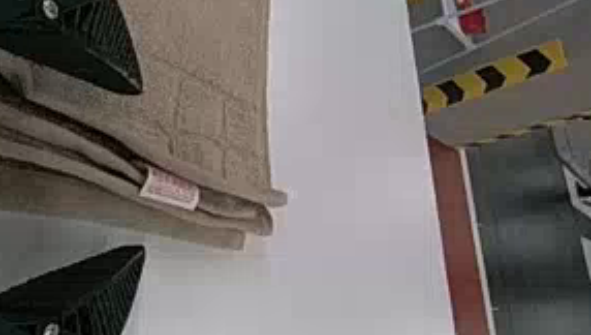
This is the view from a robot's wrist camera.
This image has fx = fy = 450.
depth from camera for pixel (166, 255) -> approximately 0.221 metres
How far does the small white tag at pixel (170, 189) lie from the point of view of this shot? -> approximately 0.219 metres
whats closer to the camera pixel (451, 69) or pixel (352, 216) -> pixel (352, 216)
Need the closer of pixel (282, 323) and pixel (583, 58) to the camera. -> pixel (282, 323)
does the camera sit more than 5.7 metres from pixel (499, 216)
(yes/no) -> no
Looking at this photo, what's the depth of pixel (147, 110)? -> approximately 0.228 metres
